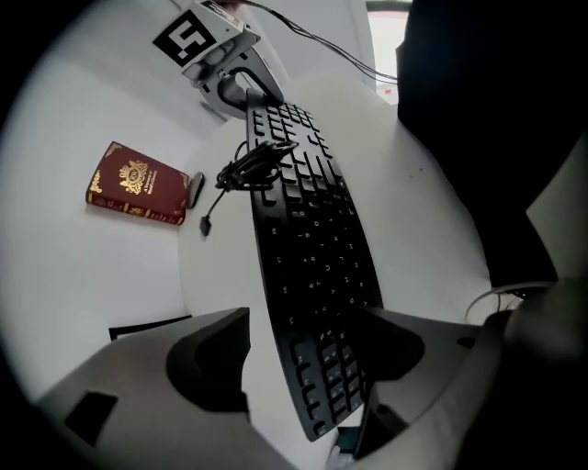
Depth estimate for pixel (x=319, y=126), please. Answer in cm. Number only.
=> 22.5
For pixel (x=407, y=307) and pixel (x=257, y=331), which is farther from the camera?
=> pixel (x=257, y=331)
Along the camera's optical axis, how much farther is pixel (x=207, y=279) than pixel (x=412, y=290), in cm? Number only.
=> 13.1
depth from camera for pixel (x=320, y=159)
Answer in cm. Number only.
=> 15.3
